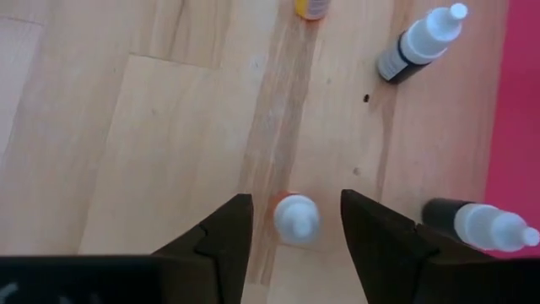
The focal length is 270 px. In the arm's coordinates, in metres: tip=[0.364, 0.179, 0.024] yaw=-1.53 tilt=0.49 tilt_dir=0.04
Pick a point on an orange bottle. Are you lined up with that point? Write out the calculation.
Orange bottle: pixel (295, 220)
Where the gripper would land: (297, 198)
Offset right in the picture ~ -0.002 m
Offset up in the picture ~ -0.006 m
Picture right, in the arm's axes = (cos(yaw), sin(yaw)) = (cos(-1.53), sin(-1.53)) = (0.041, -0.999)
Picture up, in the arm's axes = (-sin(yaw), cos(yaw)) = (0.999, 0.041)
Move = offset right * picture right + offset up * picture up = -0.002 * (0.041, -0.999) + (-0.006) * (0.999, 0.041) = (-0.006, 0.002) m
New position = tip + move = (0.364, 0.179) + (-0.006, 0.002) = (0.358, 0.181) m
Length of the move = sqrt((-0.006)**2 + 0.002**2) = 0.006 m
Lined up (within 0.02 m)? 0.006 < 0.02, so yes
